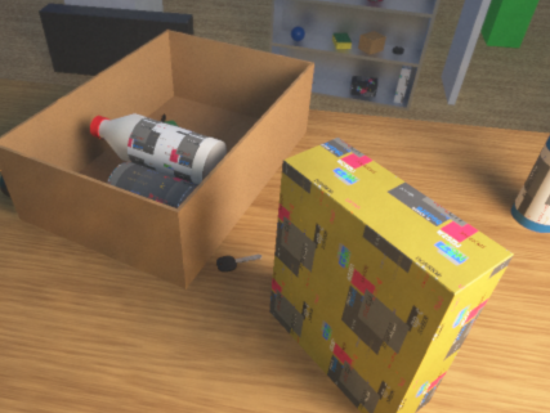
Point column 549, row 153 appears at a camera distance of 25 inches.
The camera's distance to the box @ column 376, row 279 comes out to 15 inches.
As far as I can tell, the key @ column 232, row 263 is 24 inches from the camera.
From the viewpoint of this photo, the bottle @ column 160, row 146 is 24 inches away.
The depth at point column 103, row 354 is 19 inches.
